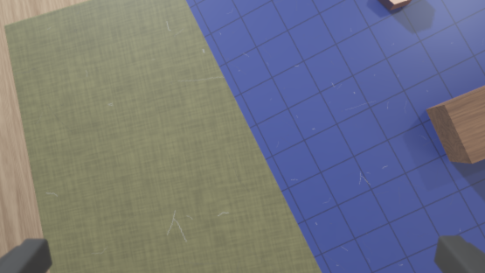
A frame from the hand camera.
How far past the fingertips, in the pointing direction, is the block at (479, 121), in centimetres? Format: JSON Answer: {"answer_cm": 16.5}
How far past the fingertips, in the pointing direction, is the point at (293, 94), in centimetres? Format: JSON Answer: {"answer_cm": 22.3}
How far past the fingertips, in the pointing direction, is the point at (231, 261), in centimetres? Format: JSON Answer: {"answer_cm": 17.9}
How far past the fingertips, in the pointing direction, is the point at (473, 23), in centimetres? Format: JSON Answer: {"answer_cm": 22.5}
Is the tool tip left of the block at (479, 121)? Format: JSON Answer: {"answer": true}
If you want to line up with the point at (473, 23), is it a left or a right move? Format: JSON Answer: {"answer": "right"}
